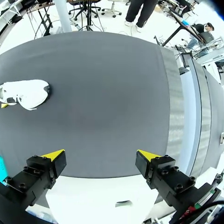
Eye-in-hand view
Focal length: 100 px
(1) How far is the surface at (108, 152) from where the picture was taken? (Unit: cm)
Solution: approximately 34.7 cm
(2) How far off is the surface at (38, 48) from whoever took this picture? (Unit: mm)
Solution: approximately 311 mm
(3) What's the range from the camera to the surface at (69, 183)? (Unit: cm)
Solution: approximately 26.6 cm
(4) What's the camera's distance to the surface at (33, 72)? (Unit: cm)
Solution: approximately 30.5 cm
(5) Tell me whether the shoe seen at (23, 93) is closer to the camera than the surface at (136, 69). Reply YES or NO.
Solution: YES
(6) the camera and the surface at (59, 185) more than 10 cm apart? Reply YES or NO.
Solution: YES
